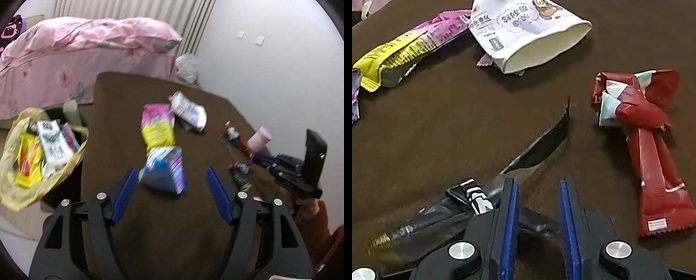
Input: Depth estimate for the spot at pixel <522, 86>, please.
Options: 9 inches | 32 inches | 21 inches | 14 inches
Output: 9 inches
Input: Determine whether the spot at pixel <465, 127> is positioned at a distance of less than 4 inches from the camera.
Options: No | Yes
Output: No
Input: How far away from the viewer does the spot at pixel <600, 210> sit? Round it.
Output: 7 inches
